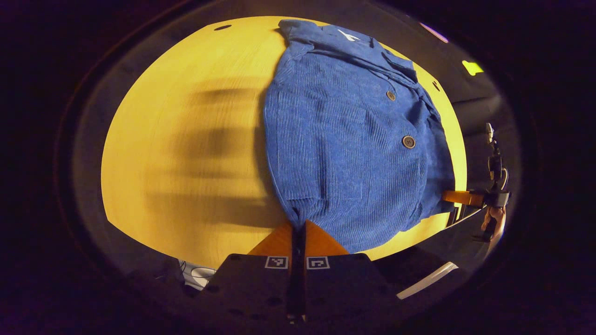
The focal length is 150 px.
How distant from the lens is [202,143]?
162mm

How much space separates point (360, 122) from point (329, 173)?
95 millimetres

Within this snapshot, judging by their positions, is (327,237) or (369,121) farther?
(369,121)

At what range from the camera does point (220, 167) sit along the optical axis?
6.48 inches

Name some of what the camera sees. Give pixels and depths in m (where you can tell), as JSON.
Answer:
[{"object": "blue corduroy shirt", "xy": [344, 149], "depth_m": 0.176}, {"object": "round yellow table", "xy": [186, 139]}]

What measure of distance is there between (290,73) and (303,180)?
179 millimetres

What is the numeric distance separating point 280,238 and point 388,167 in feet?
0.567

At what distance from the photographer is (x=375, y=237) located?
0.544 feet

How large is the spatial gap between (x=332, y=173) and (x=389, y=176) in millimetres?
91

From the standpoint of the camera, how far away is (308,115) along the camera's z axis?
17.0cm

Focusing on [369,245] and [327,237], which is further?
[369,245]

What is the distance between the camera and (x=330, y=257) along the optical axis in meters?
0.076

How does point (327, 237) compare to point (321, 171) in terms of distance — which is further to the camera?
point (321, 171)

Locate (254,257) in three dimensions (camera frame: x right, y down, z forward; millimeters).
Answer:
(-27, 60, 74)

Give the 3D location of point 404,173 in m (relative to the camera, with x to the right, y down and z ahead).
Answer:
(0.154, 0.003, 0.176)

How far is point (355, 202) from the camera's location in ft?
0.542

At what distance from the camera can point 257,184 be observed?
16.9cm

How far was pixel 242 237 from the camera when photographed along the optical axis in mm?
164
